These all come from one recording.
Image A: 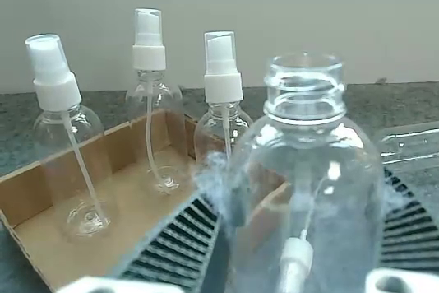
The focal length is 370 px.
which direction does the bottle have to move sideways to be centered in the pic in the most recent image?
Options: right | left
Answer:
right
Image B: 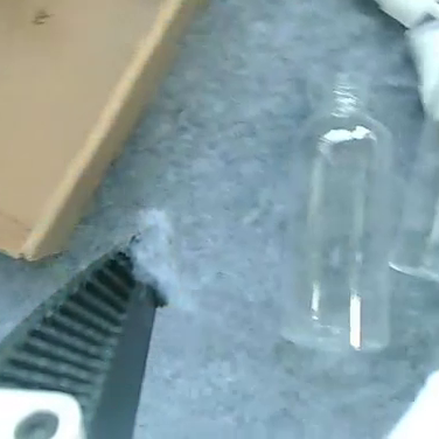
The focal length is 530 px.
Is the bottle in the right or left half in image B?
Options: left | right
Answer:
right
